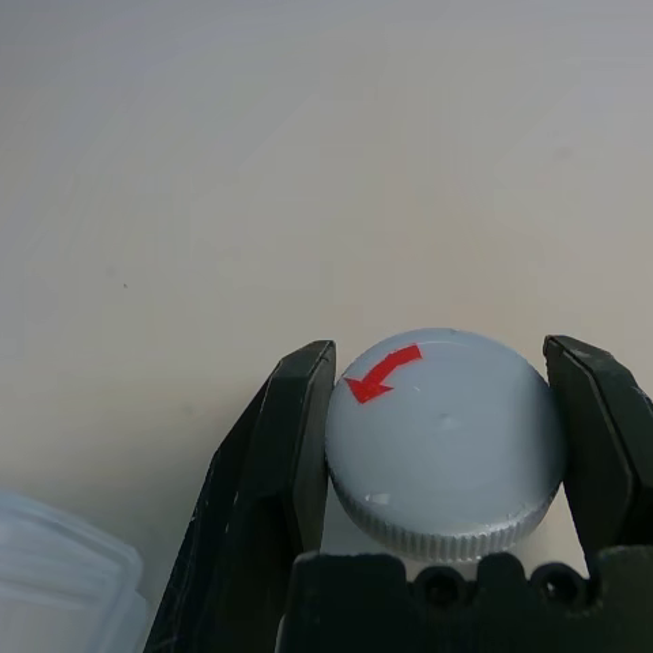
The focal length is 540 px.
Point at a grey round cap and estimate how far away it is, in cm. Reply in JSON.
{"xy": [448, 452], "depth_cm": 10.1}
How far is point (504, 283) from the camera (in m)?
0.18
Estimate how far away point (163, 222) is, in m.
0.23
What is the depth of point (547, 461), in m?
0.10
